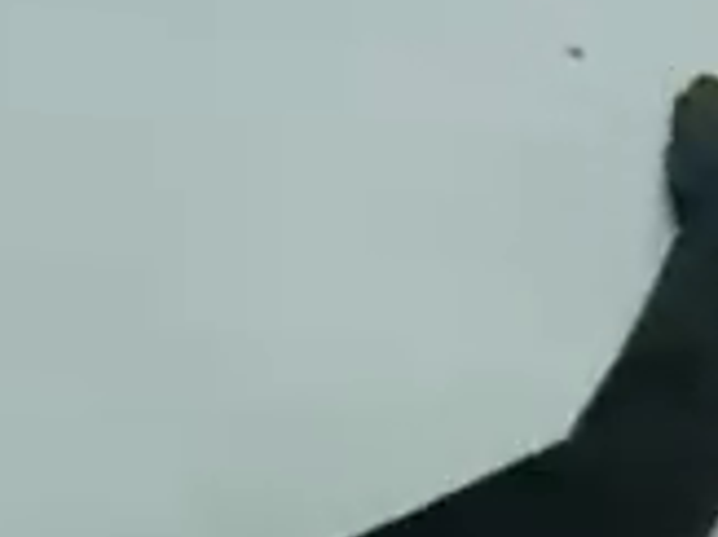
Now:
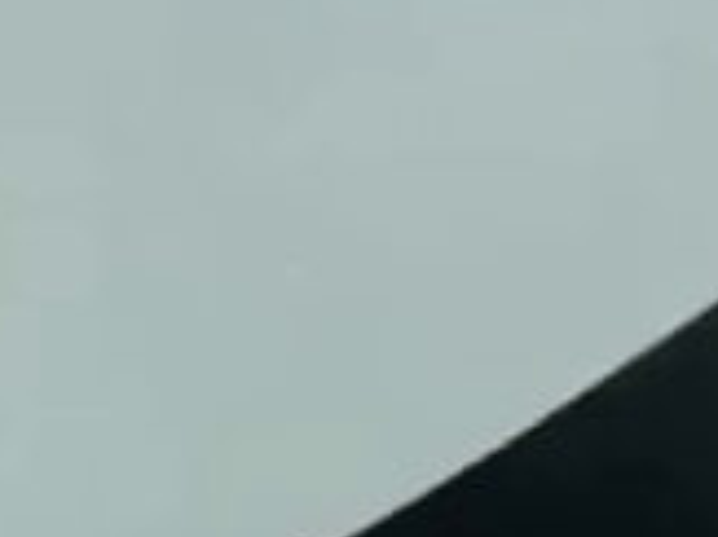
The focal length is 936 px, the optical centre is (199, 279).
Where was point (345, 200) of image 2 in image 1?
[20, 320]
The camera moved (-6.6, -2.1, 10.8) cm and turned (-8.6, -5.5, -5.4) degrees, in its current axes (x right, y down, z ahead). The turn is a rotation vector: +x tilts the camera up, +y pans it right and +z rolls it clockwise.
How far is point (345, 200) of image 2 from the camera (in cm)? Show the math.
Match in image 1: (20, 320)
Lens distortion: small
Corrected for the turn = (20, 320) rotated by (8.6, 5.5, 5.4) degrees = (115, 167)
Parallax in x = 115 − 345 = -230 px
Pixels from centre = 115 − 199 = -84 px
Depth = (focal length × move right − pixels from centre × move ahead) / parallax = (936 × (-6.6) − (-84) × 10.8) / (-230) = (-6177.6 − (-907.2)) / (-230) = -5270.4 / (-230) = 22.9 cm
